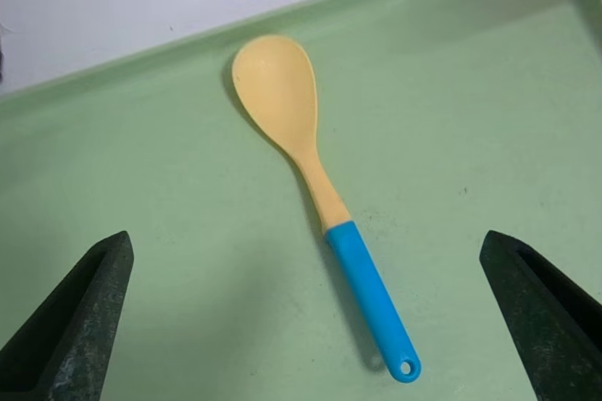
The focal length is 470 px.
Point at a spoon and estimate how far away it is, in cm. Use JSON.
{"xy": [324, 199], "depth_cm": 22.9}
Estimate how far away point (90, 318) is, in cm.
8.9
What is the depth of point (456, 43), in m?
0.260
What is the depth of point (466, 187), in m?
0.245
